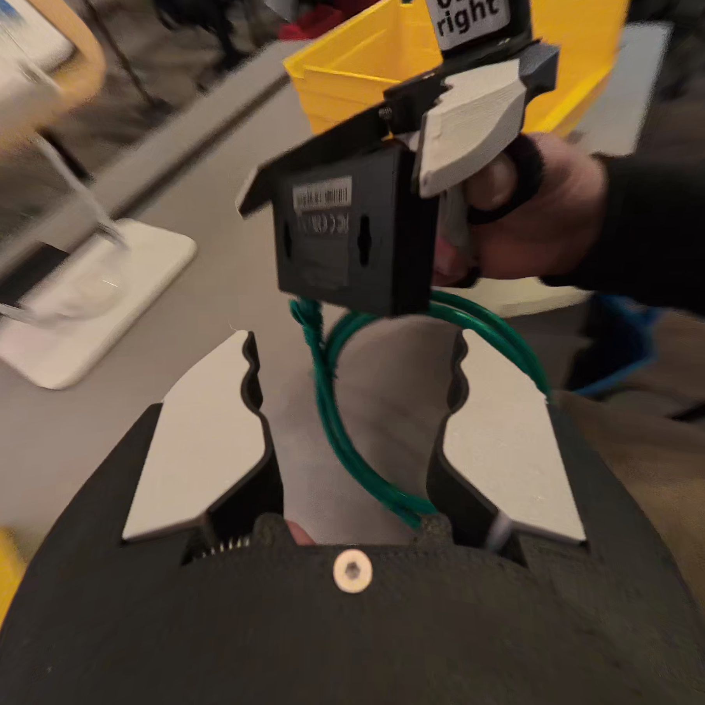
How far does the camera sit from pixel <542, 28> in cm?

~34.8 cm.

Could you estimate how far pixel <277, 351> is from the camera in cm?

~28.9 cm.

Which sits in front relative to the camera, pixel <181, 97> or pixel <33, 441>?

Pixel <33, 441>.

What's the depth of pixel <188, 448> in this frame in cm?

~7.4 cm.

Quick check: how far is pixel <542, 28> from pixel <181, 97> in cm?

~343.4 cm.

